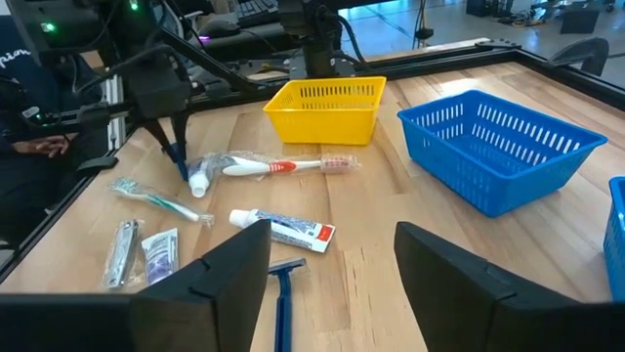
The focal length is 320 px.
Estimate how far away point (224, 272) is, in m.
0.068
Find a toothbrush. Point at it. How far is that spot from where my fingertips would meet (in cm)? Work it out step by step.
Where the fingertips would meet: pixel (340, 232), depth ≈ 10.9 cm
Toothbrush: pixel (339, 164), depth ≈ 37.2 cm
Ahead = object depth - fingertip depth = 37.2 - 10.9 = 26.3 cm
Right of the fingertips ≈ 2.4 cm
Down from the fingertips ≈ -3.4 cm
Straight-line distance = sqrt(ahead^2 + right^2 + down^2) = sqrt(26.3^2 + 2.4^2 + (-3.4)^2) = 26.6 cm
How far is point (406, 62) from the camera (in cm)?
64.2
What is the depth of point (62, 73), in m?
0.653
